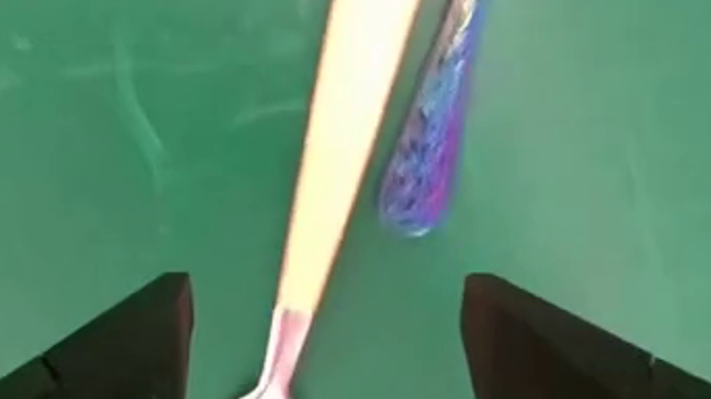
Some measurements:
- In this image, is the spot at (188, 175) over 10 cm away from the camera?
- yes
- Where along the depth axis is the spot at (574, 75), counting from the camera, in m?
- around 0.18 m
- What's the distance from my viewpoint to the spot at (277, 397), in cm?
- around 19 cm
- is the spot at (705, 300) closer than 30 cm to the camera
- yes
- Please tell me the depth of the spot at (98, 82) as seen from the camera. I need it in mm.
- around 169 mm
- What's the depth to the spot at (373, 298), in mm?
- around 187 mm
